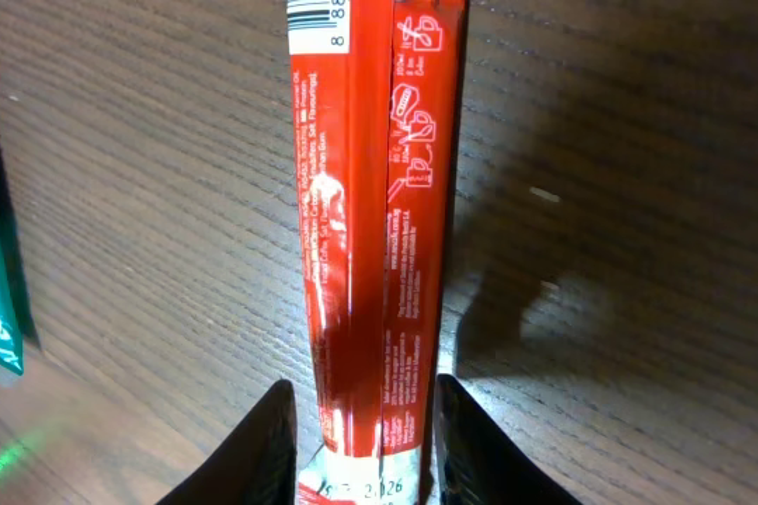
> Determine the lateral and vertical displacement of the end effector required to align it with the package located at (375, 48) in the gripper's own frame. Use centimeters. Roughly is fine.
0 cm to the right, 7 cm up
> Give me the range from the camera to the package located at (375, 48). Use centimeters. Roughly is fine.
approximately 7 cm
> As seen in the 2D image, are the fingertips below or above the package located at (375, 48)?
below
